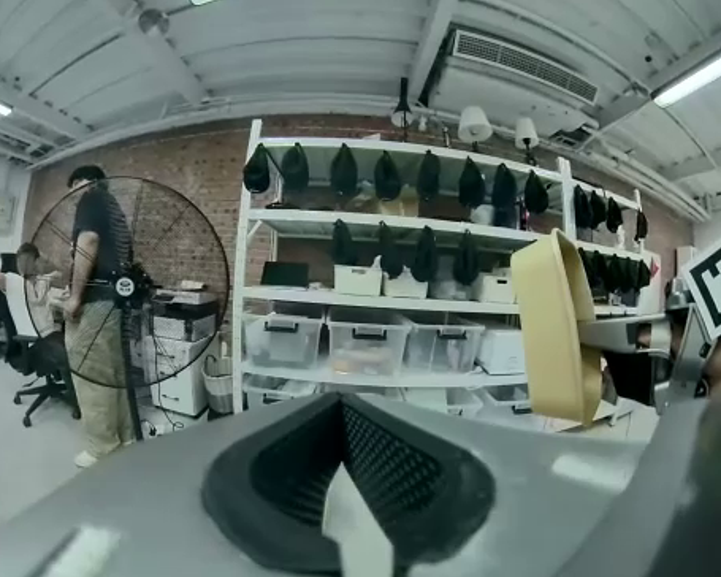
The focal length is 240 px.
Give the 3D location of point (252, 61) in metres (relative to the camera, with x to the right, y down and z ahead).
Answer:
(-0.856, -1.899, 1.381)

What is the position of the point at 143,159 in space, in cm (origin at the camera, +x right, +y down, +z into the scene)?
(-218.1, -130.2, 166.1)

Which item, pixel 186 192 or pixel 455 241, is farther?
pixel 186 192

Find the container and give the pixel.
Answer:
(564,328)

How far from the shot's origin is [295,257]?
178.5 centimetres

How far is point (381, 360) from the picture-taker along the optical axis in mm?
1213

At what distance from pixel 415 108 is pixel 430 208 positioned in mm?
842

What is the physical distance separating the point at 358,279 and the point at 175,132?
2.379m

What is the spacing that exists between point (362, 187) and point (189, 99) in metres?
1.922

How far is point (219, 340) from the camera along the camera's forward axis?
1767mm

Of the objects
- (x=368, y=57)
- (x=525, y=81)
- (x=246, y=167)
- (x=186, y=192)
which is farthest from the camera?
(x=186, y=192)

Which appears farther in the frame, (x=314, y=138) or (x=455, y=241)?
(x=455, y=241)

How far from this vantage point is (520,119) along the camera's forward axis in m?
1.220

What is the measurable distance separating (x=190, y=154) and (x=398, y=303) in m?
2.236

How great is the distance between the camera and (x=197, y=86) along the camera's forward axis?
4.835ft

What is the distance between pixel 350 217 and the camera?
3.804ft

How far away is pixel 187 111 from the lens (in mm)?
1551

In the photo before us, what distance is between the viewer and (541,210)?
1181 mm
